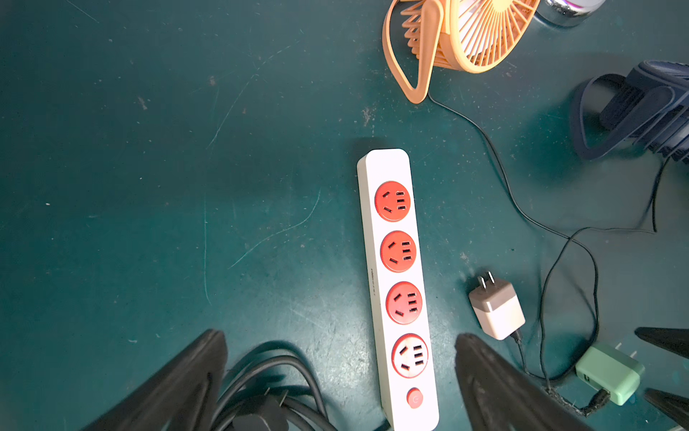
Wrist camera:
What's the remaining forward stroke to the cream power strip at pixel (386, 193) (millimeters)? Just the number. 144
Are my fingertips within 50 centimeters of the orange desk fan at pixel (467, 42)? yes
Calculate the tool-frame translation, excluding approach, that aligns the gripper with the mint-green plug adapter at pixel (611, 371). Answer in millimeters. 304 to the right and 187 down
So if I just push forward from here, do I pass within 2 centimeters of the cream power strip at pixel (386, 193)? no
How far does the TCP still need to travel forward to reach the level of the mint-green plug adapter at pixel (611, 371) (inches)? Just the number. 4.0
